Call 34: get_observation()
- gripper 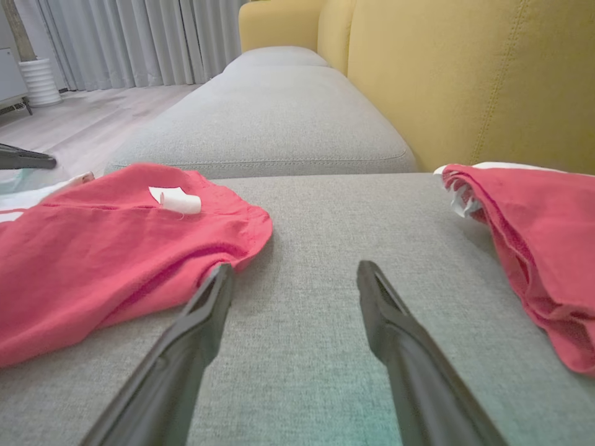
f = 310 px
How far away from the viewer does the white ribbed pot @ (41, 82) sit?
The white ribbed pot @ (41, 82) appears at a camera distance of 2.52 m.
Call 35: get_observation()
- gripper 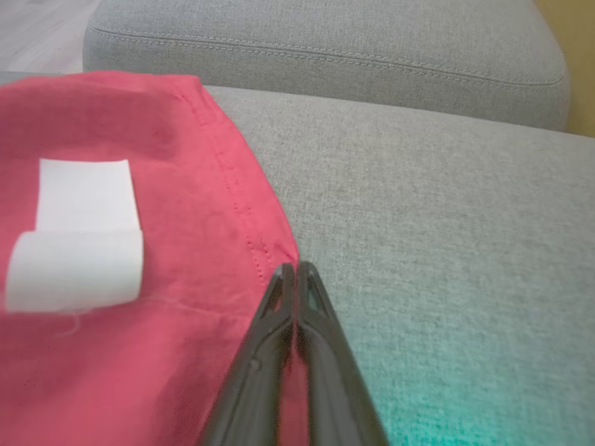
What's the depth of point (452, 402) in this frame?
The camera sees point (452, 402) at a depth of 0.08 m.
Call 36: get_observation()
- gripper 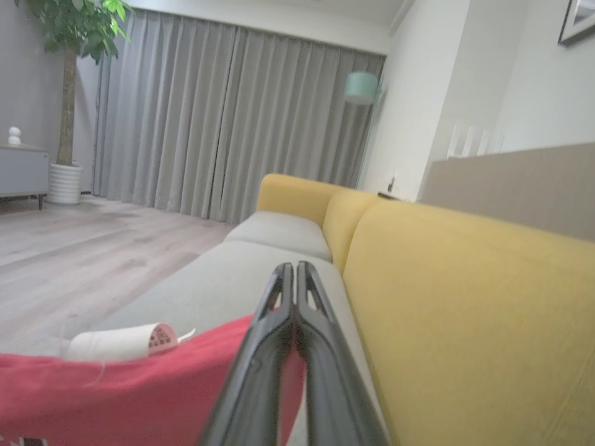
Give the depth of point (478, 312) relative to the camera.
The z-distance from the camera to point (478, 312) is 0.39 m.
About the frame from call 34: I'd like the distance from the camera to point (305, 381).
Seen from the camera, point (305, 381) lies at a depth of 0.13 m.
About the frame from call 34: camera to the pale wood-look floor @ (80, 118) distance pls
The camera's distance to the pale wood-look floor @ (80, 118) comes out to 2.17 m.
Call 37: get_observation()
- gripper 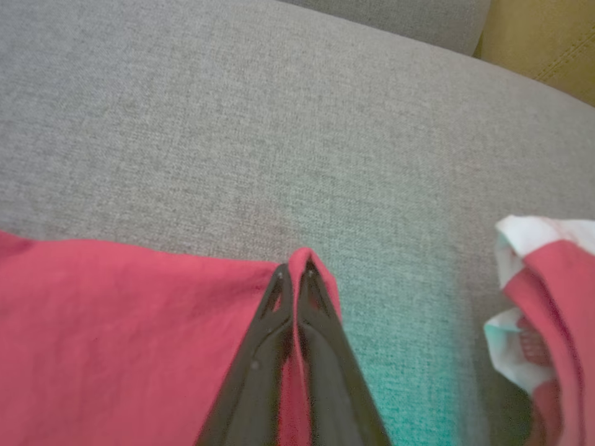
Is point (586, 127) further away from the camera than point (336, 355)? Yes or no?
Yes.
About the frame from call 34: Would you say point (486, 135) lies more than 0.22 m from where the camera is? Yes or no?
Yes.
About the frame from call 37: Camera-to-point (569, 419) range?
Point (569, 419) lies at roughly 0.06 m from the camera.
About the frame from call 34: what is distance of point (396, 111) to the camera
Along the camera's viewing axis, point (396, 111) is 0.73 m out.
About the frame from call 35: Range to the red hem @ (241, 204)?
The camera depth at the red hem @ (241, 204) is 0.12 m.
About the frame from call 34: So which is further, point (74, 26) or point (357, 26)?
Of point (74, 26) and point (357, 26), the one sitting further away is point (74, 26).
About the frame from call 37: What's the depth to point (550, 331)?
Point (550, 331) sits 0.07 m from the camera.
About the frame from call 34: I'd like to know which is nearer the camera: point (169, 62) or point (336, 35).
For point (169, 62) versus point (336, 35), closer to the camera is point (336, 35).
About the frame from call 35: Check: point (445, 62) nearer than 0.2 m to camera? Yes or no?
No.
